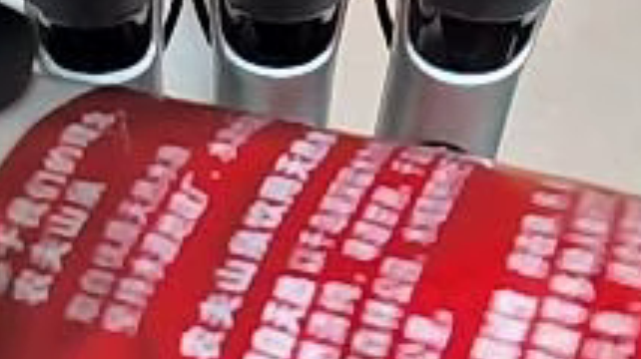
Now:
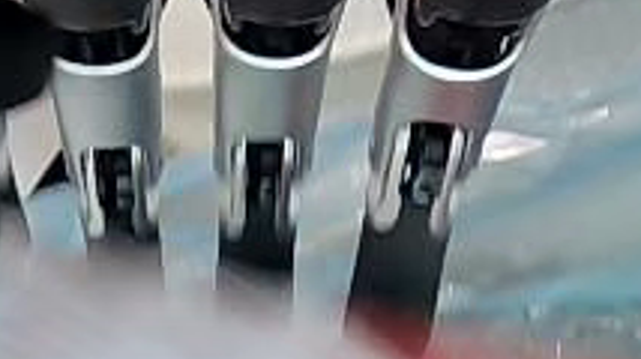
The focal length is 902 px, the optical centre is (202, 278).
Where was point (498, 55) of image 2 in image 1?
on the gripper
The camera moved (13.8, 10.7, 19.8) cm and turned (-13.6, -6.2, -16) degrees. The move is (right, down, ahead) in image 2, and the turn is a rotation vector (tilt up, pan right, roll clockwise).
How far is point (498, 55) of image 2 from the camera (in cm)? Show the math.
Match in image 1: it moves with the camera, so can't triangulate
Depth by eye ≈ 13.8 cm
